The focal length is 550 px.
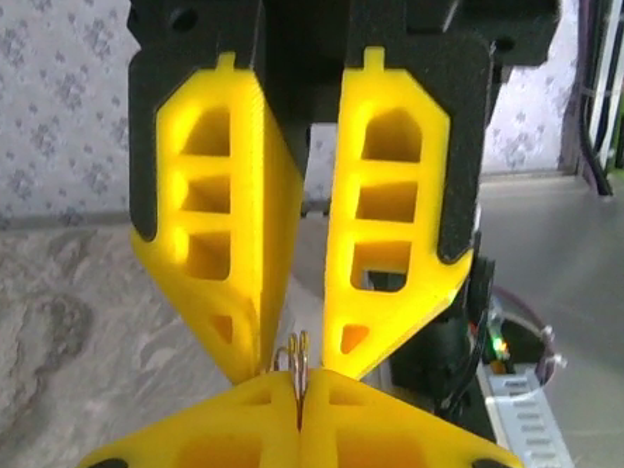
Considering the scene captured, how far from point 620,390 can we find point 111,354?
1.463 ft

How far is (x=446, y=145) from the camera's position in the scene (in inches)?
3.84

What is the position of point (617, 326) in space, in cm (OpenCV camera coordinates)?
(27.5, 8.3, 51.1)

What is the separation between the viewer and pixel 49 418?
1.555 feet

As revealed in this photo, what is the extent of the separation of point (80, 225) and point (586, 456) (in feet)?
2.301

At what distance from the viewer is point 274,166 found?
0.119 metres

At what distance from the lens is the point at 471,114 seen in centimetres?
9.6

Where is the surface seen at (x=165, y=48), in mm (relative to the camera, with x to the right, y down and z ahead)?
(-29, -37, 107)

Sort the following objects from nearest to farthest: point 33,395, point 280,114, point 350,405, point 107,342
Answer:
point 350,405 < point 280,114 < point 33,395 < point 107,342

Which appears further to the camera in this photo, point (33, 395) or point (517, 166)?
point (517, 166)

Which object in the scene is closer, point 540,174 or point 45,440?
point 45,440

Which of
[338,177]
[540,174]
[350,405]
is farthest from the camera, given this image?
[540,174]

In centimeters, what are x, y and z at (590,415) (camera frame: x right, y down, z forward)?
(21.5, 13.9, 44.1)

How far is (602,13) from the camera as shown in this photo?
61.1 centimetres

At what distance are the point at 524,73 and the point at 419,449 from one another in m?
0.693

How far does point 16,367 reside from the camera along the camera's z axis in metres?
0.525

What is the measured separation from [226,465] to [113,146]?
2.415ft

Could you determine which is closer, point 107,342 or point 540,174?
point 107,342

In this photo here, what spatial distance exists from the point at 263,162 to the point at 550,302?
502mm

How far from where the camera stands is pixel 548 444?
1.391 feet

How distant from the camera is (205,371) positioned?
505 mm

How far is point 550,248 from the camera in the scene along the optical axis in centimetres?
61.3
